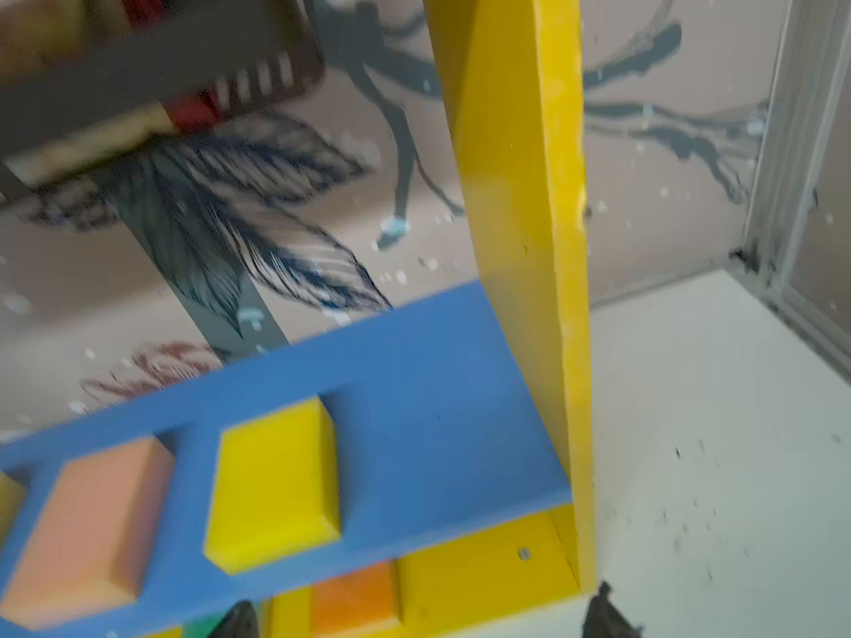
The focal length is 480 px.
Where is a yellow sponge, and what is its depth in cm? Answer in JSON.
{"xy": [275, 492], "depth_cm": 27.3}
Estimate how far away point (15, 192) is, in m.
0.290
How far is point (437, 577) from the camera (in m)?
0.380
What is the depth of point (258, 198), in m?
0.476
